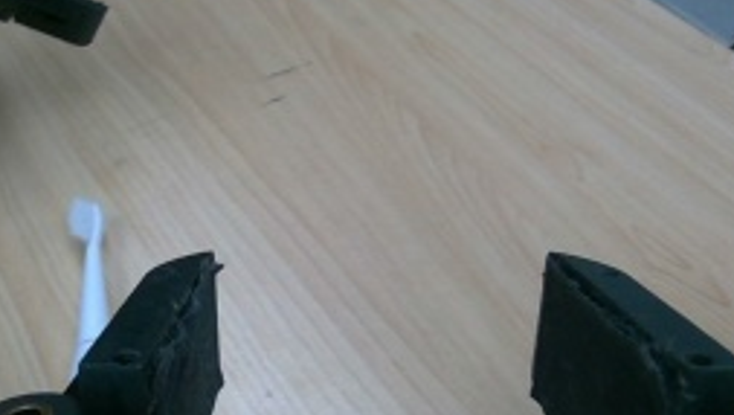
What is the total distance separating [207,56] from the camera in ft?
1.339

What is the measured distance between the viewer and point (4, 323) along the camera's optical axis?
0.895ft

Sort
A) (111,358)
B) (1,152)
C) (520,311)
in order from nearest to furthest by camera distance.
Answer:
(111,358) < (520,311) < (1,152)

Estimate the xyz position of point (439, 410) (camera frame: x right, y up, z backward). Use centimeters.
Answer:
(3.1, -8.9, -27.2)

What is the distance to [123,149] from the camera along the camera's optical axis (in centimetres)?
35.0

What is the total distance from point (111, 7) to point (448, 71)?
0.761 ft

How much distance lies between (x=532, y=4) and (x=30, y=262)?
1.246 ft

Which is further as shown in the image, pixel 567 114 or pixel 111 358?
pixel 567 114

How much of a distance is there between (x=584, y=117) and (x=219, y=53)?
0.768 ft

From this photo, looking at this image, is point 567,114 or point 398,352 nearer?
point 398,352

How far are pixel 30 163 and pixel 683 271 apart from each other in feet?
1.156

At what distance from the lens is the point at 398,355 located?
0.286 metres

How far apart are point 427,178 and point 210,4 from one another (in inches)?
8.20

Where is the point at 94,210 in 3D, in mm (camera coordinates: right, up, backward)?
(-134, -1, -302)

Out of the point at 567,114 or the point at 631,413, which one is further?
the point at 567,114

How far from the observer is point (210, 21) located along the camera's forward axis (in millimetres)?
432

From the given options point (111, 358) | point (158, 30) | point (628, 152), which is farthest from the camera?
point (158, 30)

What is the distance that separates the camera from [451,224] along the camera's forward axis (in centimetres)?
33.9

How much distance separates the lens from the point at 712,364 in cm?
7.0

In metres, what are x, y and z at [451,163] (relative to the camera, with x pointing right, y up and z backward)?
(0.047, 0.024, -0.368)

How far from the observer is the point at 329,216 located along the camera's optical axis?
1.096 feet

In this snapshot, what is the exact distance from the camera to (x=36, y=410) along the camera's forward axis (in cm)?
6.3

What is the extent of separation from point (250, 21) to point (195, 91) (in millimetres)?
79
